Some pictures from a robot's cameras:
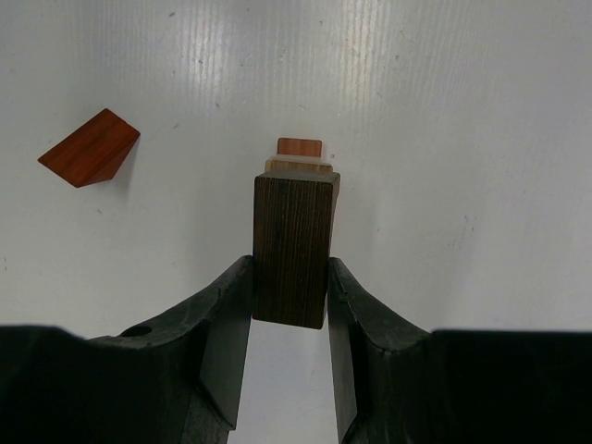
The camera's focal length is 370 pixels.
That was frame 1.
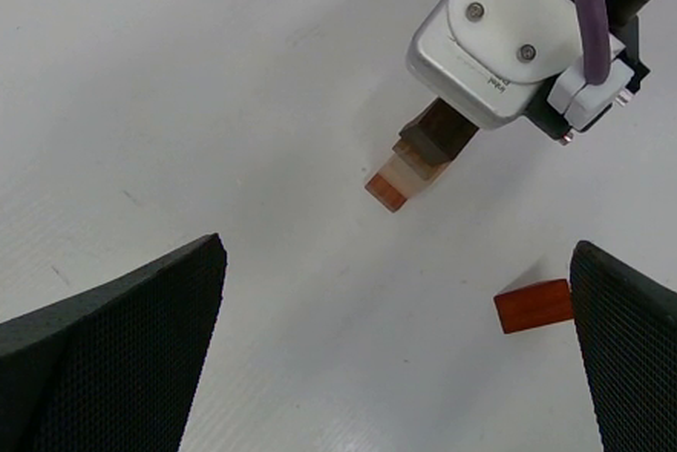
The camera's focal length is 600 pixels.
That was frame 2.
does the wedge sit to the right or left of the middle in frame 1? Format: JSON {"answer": "left"}
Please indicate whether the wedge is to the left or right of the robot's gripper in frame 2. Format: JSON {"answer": "right"}
